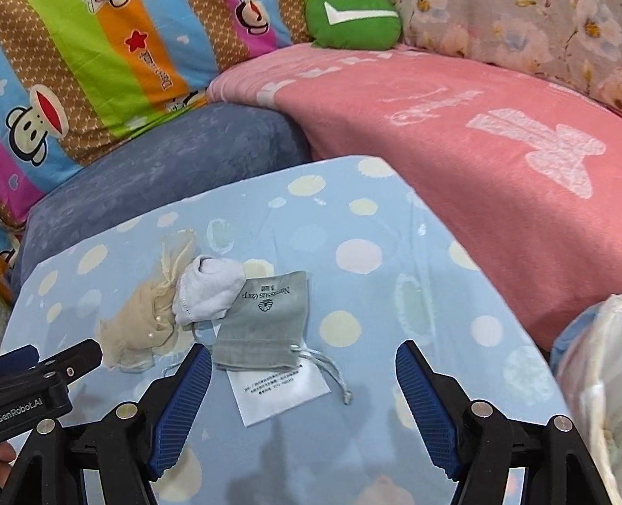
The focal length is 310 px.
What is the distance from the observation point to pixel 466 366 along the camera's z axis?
20.4 centimetres

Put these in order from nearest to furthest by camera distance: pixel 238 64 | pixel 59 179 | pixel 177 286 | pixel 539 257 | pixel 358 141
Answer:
pixel 177 286, pixel 539 257, pixel 358 141, pixel 59 179, pixel 238 64

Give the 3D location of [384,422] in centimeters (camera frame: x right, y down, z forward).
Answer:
(5.2, 11.7, 18.7)

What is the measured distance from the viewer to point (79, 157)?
2.231ft

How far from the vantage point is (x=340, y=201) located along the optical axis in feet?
1.215

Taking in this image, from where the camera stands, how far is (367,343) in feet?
0.768

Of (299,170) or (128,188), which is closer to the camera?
(299,170)

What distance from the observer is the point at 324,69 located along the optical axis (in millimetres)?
711

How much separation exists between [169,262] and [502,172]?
0.383 metres

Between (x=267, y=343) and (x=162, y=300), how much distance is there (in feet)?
0.352

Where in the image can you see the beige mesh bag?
(138, 329)

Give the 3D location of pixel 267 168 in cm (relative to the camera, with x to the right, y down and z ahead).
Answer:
(-9.9, -19.4, 68.7)

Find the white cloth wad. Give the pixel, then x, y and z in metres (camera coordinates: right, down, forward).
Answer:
(208,294), at (-0.086, 0.035, 0.248)

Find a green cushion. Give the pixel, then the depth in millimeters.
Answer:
(352, 17), 869 millimeters

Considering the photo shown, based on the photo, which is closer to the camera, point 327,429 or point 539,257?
point 327,429

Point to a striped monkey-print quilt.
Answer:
[69, 46]

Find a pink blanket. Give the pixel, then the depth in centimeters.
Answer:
[476,146], 35.1 centimeters

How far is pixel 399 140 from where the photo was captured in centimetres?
42.7

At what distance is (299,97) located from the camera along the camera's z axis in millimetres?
600

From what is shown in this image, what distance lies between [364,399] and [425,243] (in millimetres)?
171

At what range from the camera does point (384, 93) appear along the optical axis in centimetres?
52.7

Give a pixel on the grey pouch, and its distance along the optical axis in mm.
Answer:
[265, 322], 252 mm

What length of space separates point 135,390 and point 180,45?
0.911m
